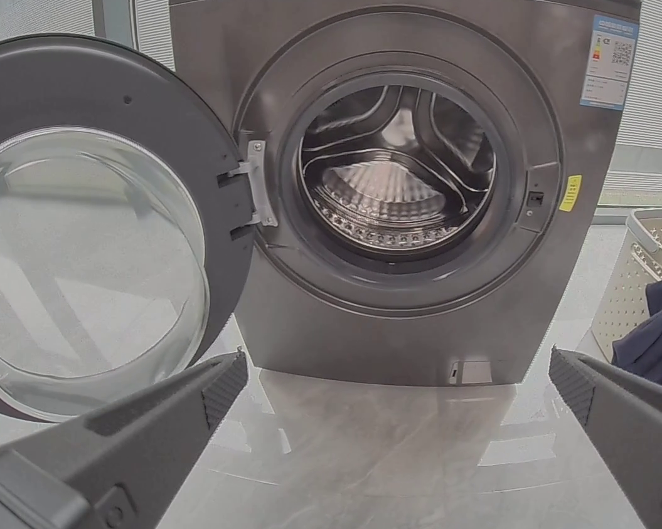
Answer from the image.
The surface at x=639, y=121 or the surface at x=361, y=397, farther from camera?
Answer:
The surface at x=639, y=121
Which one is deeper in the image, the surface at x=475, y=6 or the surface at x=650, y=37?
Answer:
The surface at x=650, y=37
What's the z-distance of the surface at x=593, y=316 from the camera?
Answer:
29 inches
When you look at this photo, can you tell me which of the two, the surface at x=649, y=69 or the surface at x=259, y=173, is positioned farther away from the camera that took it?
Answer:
The surface at x=649, y=69
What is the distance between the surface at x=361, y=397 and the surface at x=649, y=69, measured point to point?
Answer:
59 inches
